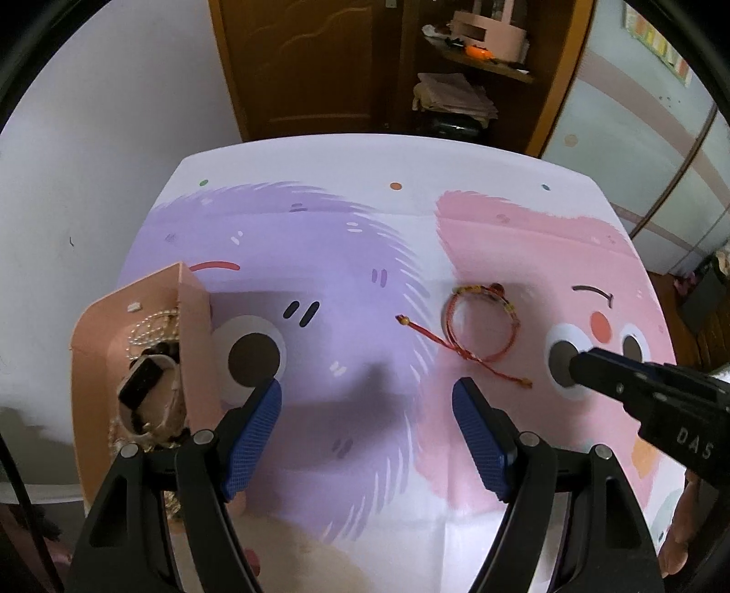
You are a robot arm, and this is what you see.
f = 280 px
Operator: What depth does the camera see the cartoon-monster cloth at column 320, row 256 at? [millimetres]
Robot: 227 mm
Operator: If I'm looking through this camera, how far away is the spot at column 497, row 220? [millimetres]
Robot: 253 mm
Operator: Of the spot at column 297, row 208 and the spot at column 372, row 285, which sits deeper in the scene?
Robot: the spot at column 297, row 208
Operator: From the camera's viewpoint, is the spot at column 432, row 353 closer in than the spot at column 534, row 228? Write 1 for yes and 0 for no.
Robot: 1
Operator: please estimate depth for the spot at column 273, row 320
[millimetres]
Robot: 201 mm
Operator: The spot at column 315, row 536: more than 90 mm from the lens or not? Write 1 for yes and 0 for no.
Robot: 1
